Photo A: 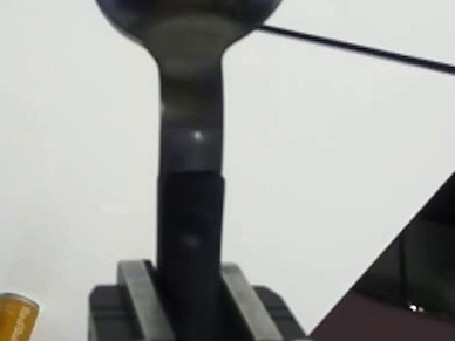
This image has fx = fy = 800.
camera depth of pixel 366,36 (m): 0.471
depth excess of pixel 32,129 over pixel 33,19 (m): 0.134
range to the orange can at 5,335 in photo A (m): 1.085
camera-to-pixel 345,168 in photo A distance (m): 0.593
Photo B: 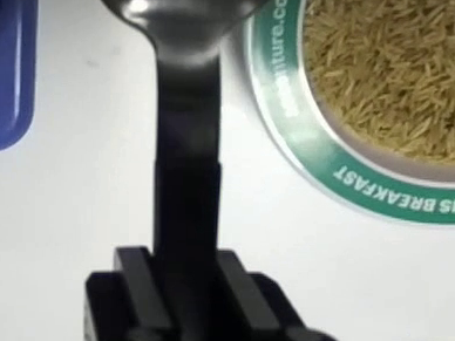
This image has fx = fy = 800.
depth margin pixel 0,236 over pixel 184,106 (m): 0.218
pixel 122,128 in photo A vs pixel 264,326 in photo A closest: pixel 264,326 in photo A
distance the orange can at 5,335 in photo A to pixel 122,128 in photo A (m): 0.587
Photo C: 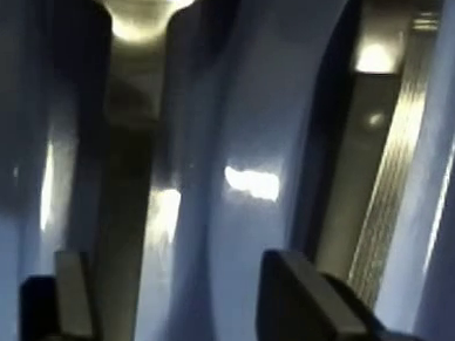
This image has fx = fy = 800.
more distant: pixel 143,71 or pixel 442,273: pixel 442,273
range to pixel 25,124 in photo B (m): 0.318
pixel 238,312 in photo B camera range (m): 0.144
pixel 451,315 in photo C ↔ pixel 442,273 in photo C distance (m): 0.011
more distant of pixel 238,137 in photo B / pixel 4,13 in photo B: pixel 238,137 in photo B
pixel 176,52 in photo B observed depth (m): 0.163
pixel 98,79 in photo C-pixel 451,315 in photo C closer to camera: pixel 98,79 in photo C
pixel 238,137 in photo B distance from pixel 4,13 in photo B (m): 0.126
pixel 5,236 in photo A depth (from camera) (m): 0.884
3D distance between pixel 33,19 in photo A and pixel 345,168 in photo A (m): 0.238
